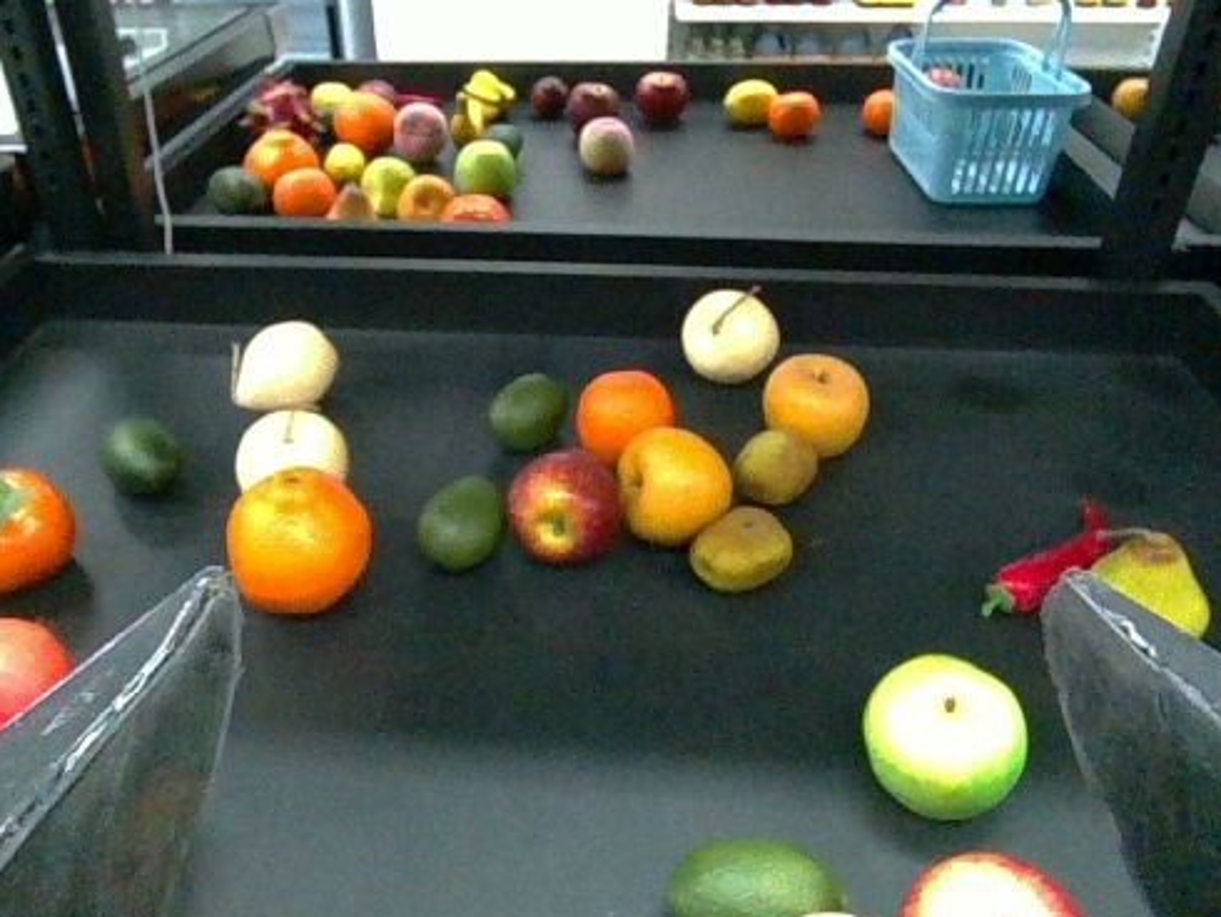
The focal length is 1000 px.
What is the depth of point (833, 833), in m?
0.535
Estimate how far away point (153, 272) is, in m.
1.016
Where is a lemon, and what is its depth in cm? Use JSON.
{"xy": [748, 100], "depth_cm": 166.7}
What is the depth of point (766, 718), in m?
0.603
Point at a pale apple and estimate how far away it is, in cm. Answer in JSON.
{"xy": [943, 723], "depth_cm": 53.1}
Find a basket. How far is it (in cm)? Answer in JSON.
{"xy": [978, 143], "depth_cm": 132.1}
